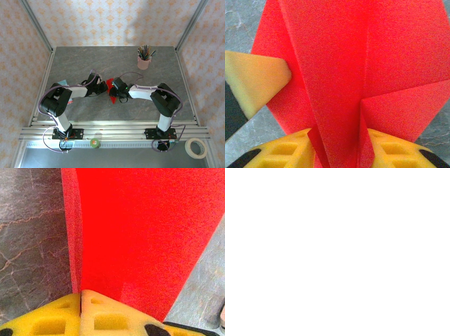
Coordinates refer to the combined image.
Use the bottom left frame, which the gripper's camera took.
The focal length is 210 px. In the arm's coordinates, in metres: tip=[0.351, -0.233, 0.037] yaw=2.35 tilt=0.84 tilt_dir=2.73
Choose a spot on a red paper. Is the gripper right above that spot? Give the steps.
Red paper: pixel (143, 218)
Where the gripper would land: (53, 285)
Gap right in the image ≈ 0.063 m
Gap up in the image ≈ 0.029 m
Image right, in the arm's axes = (cos(yaw), sin(yaw)) = (cos(2.35), sin(2.35)) = (-0.703, 0.711)
Image up, in the arm's axes = (-sin(yaw), cos(yaw)) = (-0.711, -0.703)
Move = gap right × image right + gap up × image up = 0.063 × (-0.703, 0.711) + 0.029 × (-0.711, -0.703) = (-0.065, 0.024) m
Target = tip + move = (0.351, -0.233) + (-0.065, 0.024) = (0.286, -0.209) m
Length of the move = √((-0.065)² + 0.024²) = 0.069 m
Lined up (within 0.02 m)? 0.069 ≥ 0.02, so no
